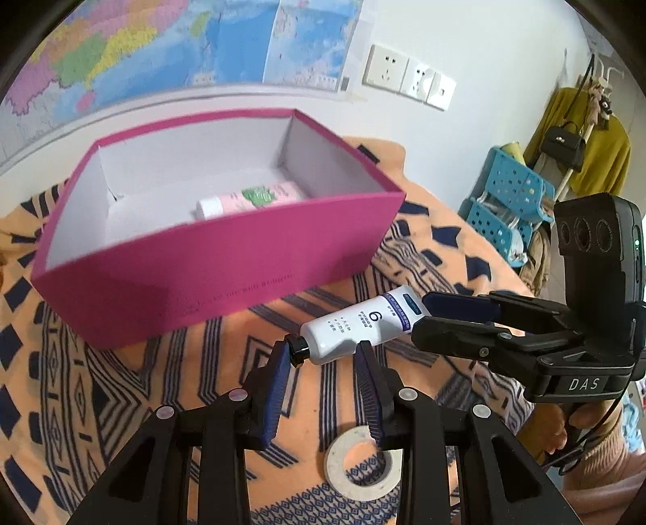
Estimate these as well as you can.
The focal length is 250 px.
Report the point-to-point distance between the orange patterned cloth located at (121, 384) and the white tube located at (359, 327). Give it in cm. Leave out the unit.
18.8
Measure the straight-line distance from the white tape roll located at (363, 465) to the open pink box located at (226, 275). Give it in cm. Leave out the unit.
16.9
How far does the camera sit from point (309, 203)? Give it in cm. Leave out the unit.
15.0
Can you tell how far the white tape roll located at (363, 465) is from the camera? Give it in cm. Leave out the unit.
14.4
Estimate the distance between the camera and point (294, 487). Give it in cm. Leave out the unit.
12.6
In terms of distance from the camera, by what margin does the open pink box located at (226, 275) exceed the white tube located at (359, 327)? Give it in cm. Leave out the unit.
3.2
How far is point (174, 235) located from point (148, 244)? Give it in cm. Leave out the unit.
1.6
Is the gap between the camera and the orange patterned cloth located at (121, 384) smaller than 11 cm?
No
